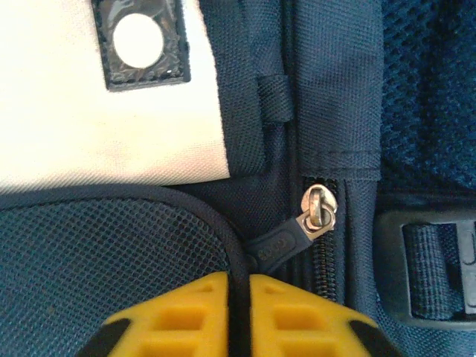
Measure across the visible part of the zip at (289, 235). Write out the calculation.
Physical span ≈ 3.4 cm
Endpoints: (251, 269), (335, 196)
Apparent span = √((335 - 251)² + (269 - 196)²) = 111 px
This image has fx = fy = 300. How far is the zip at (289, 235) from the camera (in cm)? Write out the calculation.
Depth = focal length × physical span / apparent span = 300 × 3.4 / 111 = 9.2 cm
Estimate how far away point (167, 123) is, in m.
0.088
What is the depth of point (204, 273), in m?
0.092
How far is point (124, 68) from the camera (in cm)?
8.5
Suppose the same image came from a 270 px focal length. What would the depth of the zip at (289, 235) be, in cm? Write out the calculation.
Depth = focal length × physical span / apparent span = 270 × 3.4 / 111 = 8.3 cm
